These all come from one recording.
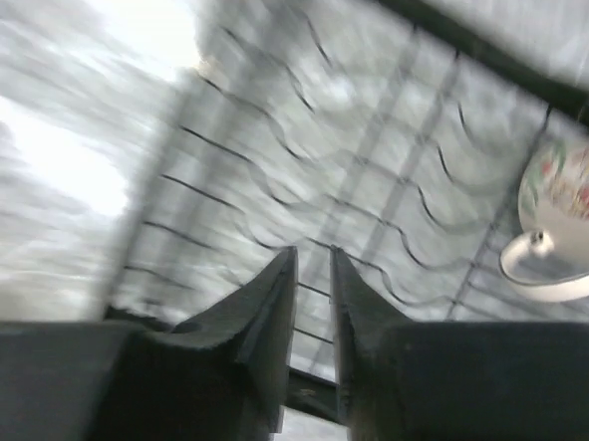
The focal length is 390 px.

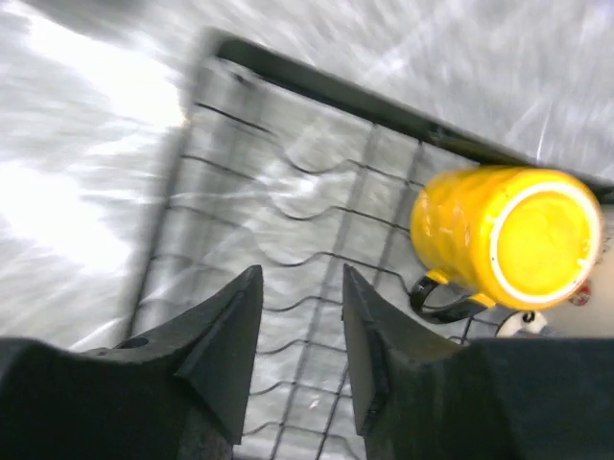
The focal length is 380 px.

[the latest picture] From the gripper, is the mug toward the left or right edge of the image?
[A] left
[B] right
[B] right
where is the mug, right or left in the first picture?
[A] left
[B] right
[B] right
